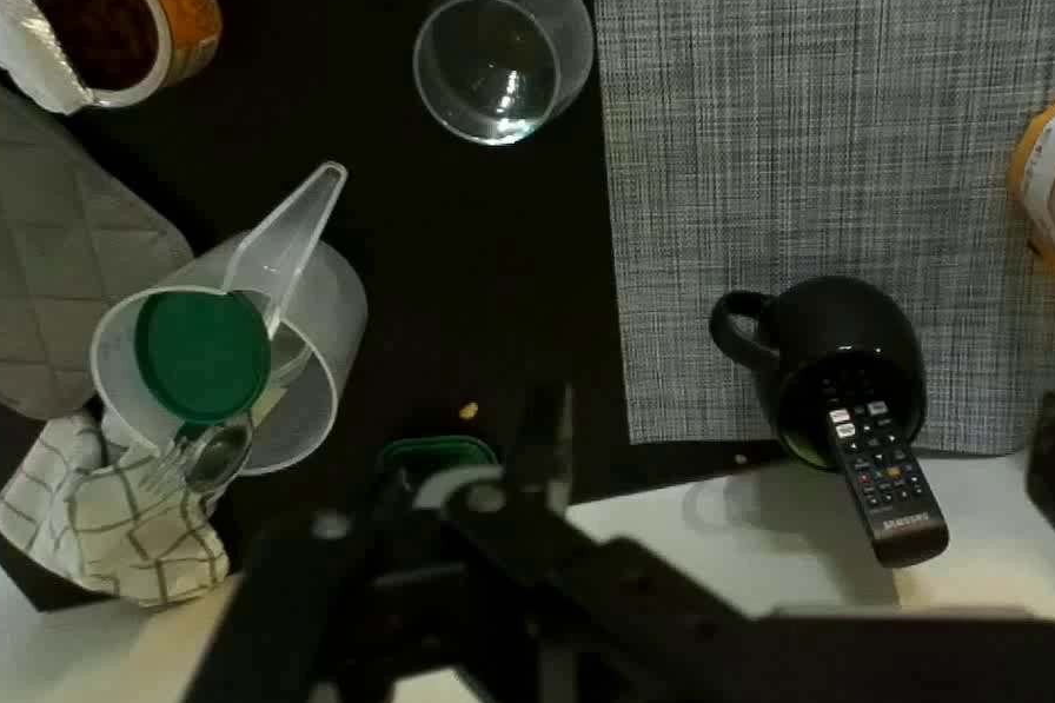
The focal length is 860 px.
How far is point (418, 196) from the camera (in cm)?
56.1
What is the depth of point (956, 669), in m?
0.088
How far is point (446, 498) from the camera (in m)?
0.116
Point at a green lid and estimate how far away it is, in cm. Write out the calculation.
Pixel: (201, 336)
Edges: (203, 293), (203, 423)
Size in pixels = 423 - 293 = 130 px
True size: about 7.7 cm
Depth = focal length * true size / size in pixels = 860 * 7.7 / 130 = 50.9 cm
